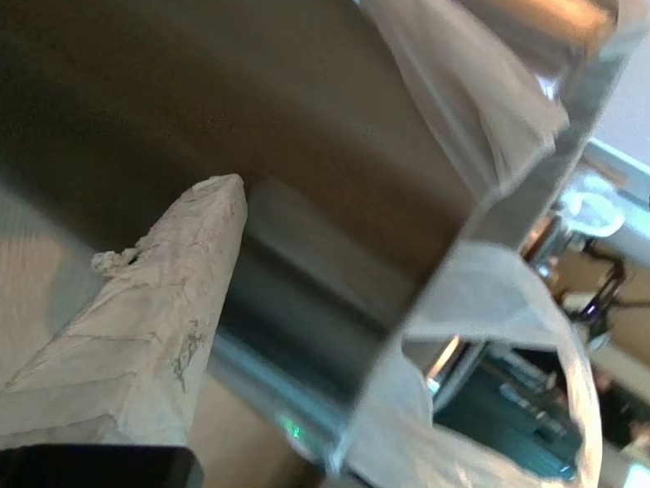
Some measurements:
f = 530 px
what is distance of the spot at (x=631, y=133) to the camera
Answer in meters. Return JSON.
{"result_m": 0.915}
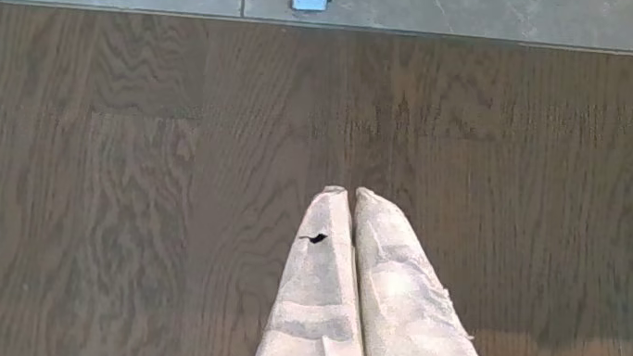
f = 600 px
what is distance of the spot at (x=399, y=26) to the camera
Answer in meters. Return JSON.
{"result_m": 0.782}
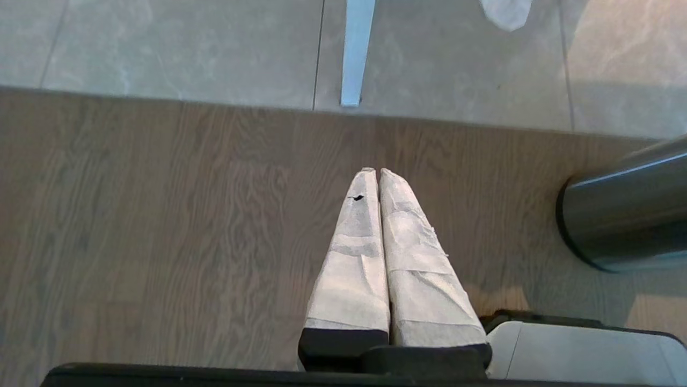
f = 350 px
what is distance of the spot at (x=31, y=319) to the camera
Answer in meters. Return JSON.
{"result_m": 0.672}
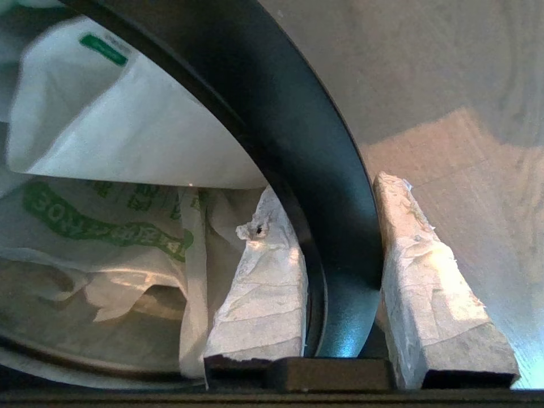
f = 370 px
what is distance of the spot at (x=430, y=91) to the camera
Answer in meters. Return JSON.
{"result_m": 0.385}
